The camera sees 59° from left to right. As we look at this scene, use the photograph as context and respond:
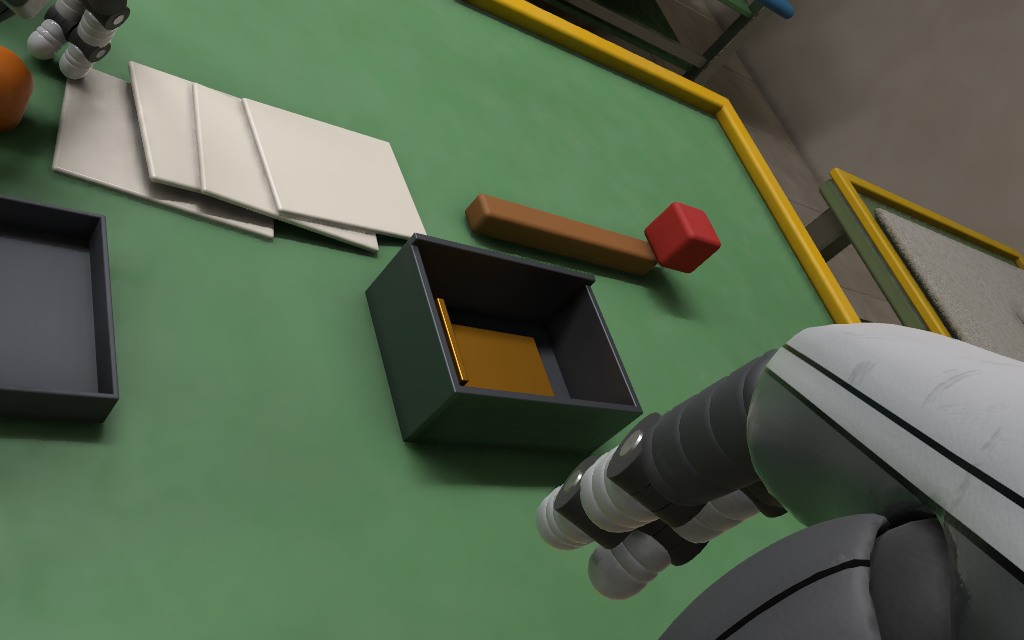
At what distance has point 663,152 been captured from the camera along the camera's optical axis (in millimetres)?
929

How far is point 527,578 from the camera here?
474 millimetres

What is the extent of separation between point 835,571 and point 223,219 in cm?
45.4

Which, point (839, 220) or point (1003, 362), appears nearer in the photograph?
point (1003, 362)

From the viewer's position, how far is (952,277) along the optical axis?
5.417 ft

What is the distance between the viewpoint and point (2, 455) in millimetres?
349

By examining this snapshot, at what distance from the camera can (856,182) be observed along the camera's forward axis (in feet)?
5.405

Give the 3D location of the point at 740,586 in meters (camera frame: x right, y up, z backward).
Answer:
(0.022, -0.025, -0.086)

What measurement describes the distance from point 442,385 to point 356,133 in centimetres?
22.2

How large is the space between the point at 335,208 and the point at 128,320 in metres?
0.153

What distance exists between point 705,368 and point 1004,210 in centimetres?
329.5

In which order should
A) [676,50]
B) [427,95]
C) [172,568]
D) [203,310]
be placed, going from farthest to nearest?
1. [676,50]
2. [427,95]
3. [203,310]
4. [172,568]

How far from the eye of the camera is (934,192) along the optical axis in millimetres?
3704

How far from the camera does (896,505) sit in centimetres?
8.8

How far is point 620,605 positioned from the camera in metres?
0.504

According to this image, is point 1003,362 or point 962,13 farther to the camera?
point 962,13

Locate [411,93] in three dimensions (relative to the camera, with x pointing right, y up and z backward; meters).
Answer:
(-0.077, 0.173, -0.695)

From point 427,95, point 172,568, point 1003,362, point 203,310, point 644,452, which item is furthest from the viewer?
point 427,95

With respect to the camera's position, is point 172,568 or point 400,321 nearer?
point 172,568

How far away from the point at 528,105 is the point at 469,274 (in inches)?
12.43

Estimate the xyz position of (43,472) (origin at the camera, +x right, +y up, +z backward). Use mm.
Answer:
(-182, -59, -355)

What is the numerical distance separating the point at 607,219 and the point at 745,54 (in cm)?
411.3

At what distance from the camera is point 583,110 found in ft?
2.856
